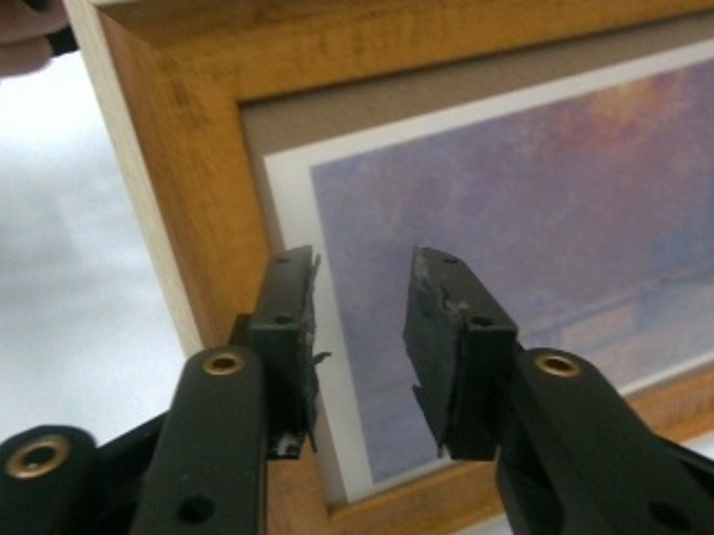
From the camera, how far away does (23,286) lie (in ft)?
0.879

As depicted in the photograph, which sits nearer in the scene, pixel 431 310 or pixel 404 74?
pixel 431 310

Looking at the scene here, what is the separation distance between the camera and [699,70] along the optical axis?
0.149 meters

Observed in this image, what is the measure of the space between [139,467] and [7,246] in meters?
0.296

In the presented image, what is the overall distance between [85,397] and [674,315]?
259 millimetres

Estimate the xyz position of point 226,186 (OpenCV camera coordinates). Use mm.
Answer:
(-25, -15, 90)

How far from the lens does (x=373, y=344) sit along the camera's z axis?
0.140 m

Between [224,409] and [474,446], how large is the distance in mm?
44

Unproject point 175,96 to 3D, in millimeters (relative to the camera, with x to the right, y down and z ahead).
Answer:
(-31, -29, 80)

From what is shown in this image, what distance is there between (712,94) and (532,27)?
2.80 inches

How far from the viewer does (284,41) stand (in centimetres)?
10.1

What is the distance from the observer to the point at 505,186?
13.4 centimetres

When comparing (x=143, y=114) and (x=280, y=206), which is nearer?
(x=143, y=114)

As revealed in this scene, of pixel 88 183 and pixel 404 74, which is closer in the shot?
pixel 404 74

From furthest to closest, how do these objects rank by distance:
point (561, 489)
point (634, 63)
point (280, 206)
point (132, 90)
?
point (634, 63) > point (280, 206) > point (132, 90) > point (561, 489)

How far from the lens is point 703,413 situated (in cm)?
21.7

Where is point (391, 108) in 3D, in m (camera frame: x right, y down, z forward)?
(0.008, -0.040, 0.122)

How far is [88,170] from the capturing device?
1.101 feet

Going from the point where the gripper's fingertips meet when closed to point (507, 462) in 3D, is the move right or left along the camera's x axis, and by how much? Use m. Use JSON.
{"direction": "right", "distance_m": 0.024}

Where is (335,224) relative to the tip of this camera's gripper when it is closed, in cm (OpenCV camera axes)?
(-0.4, -1.6, -0.3)

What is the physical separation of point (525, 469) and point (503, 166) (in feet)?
0.266

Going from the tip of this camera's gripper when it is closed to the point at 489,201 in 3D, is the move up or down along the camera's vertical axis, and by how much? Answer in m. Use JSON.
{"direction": "up", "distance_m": 0.024}

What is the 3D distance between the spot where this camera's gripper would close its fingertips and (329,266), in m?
0.010

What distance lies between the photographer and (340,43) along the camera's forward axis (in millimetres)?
106

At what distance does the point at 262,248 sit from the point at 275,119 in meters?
0.025

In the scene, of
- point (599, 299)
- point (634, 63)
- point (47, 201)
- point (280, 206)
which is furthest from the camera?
point (47, 201)

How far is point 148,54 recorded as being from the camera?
7.9 cm
